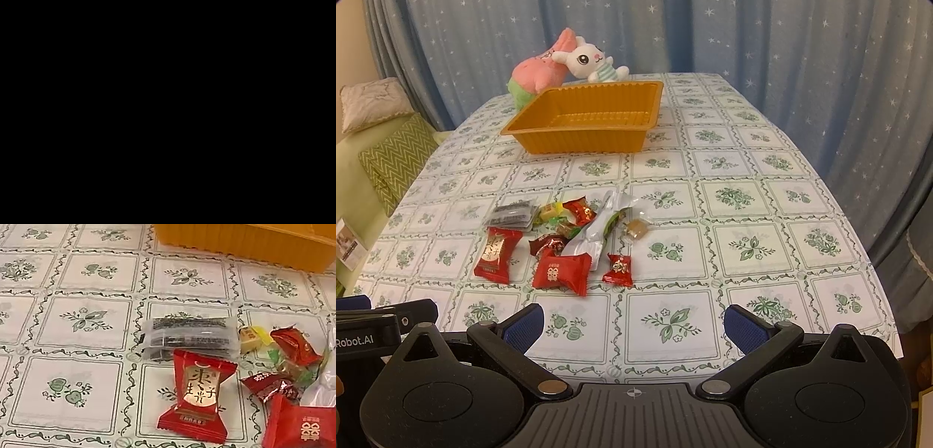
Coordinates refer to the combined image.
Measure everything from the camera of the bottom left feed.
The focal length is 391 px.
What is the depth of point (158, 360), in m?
0.338
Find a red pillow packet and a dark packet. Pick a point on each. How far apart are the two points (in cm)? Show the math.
Red pillow packet: pixel (307, 428), depth ≈ 27.6 cm
Dark packet: pixel (188, 338), depth ≈ 32.5 cm
Gap across the image ≈ 11.2 cm
Depth gap = 32.5 - 27.6 = 4.9 cm
Total distance = √(gap across the image² + depth gap²) = √(11.2² + 4.9²) = 12.2 cm
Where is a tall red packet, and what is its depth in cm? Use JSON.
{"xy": [197, 395], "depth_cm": 28.0}
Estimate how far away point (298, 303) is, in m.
0.410
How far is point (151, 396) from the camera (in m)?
0.313
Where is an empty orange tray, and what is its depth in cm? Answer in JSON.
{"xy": [249, 231], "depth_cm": 41.3}
